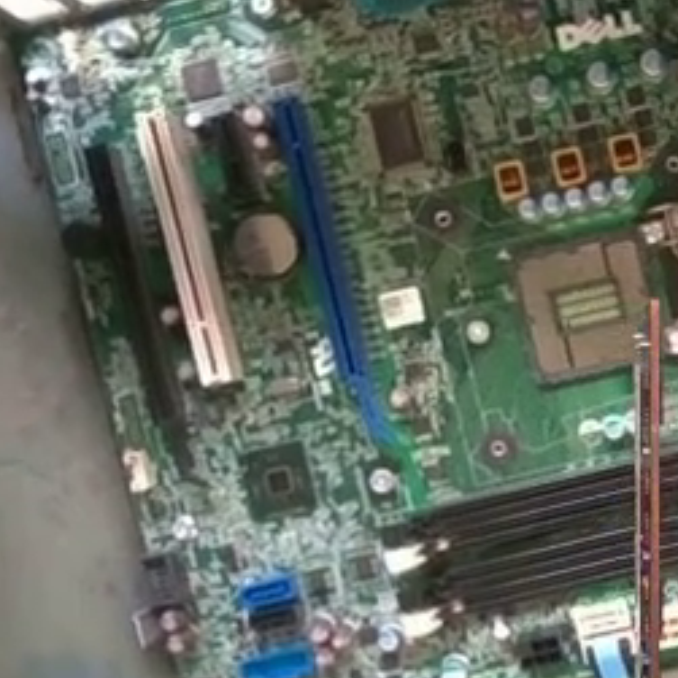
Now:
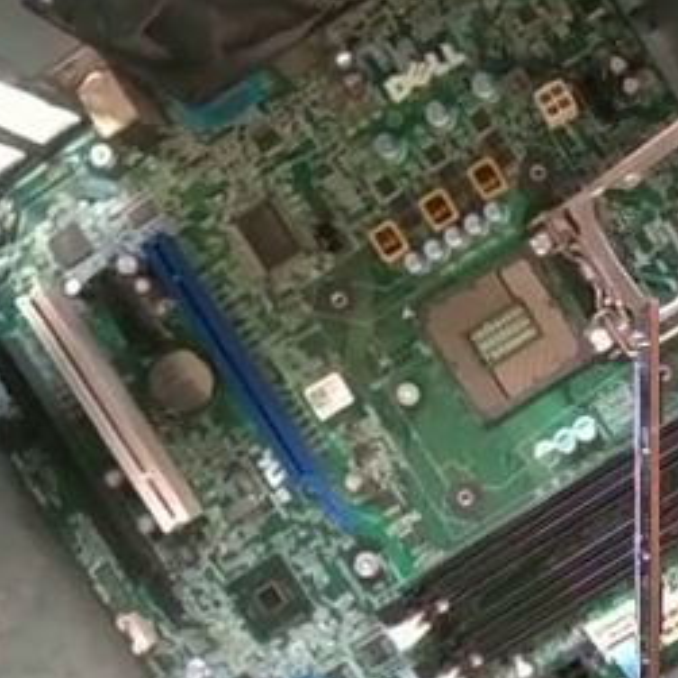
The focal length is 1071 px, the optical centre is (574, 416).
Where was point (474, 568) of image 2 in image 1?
[485, 518]
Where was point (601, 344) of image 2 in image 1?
[677, 346]
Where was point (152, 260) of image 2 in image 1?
[279, 120]
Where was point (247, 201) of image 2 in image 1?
[386, 94]
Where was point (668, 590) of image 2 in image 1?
[663, 601]
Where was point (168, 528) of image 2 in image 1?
[206, 381]
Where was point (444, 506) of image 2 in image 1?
[475, 450]
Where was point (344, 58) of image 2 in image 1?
out of view
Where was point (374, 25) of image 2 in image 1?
out of view
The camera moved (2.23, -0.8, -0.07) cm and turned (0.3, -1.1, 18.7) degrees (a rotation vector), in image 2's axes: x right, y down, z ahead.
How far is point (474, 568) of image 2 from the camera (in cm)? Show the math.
In image 1: (485, 518)
Lens distortion: small
Corrected for the turn = (485, 518) rotated by (-0.3, 1.1, -18.7) degrees = (544, 543)
Shift in x = 544 − 474 = 70 px
Pixels from centre = 544 − 574 = -30 px
Depth = (focal length × move right − pixels from centre × move ahead) / shift = (1071 × 2.23 − (-30) × (-0.07)) / 70 = (2388.33 − 2.1) / 70 = 2386.23 / 70 = 34.1 cm
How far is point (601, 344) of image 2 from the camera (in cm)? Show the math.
In image 1: (677, 346)
Lens distortion: small
Corrected for the turn = (677, 346) rotated by (-0.3, 1.1, -18.7) degrees = (670, 319)
Shift in x = 670 − 601 = 69 px
Pixels from centre = 670 − 574 = 96 px
Depth = (focal length × move right − pixels from centre × move ahead) / shift = (1071 × 2.23 − 96 × (-0.07)) / 69 = (2388.33 − (-6.72)) / 69 = 2395.05 / 69 = 34.7 cm
